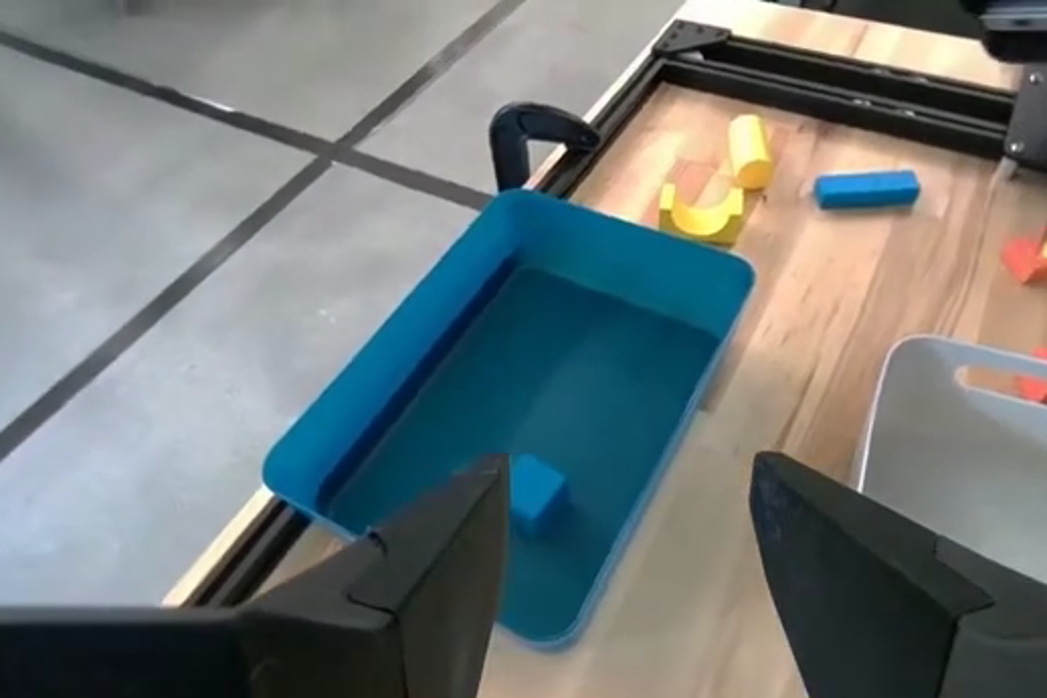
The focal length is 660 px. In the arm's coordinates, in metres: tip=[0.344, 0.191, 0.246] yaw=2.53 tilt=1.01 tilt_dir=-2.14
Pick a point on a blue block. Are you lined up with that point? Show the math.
Blue block: at (534, 492)
Where the gripper would land, going straight down: below the picture
Offset right in the picture ≈ -0.055 m
Offset up in the picture ≈ 0.114 m
Picture right, in the arm's axes = (cos(yaw), sin(yaw)) = (cos(2.53), sin(2.53)) = (-0.819, 0.574)
Picture up, in the arm's axes = (-sin(yaw), cos(yaw)) = (-0.574, -0.819)
Move = offset right * picture right + offset up * picture up = -0.055 * (-0.819, 0.574) + 0.114 * (-0.574, -0.819) = (-0.020, -0.125) m
Target = tip + move = (0.344, 0.191) + (-0.020, -0.125) = (0.324, 0.066) m
Distance to move = sqrt((-0.020)^2 + (-0.125)^2) = 0.127 m
Lined up (within 0.02 m)? 0.127 >= 0.02, so no
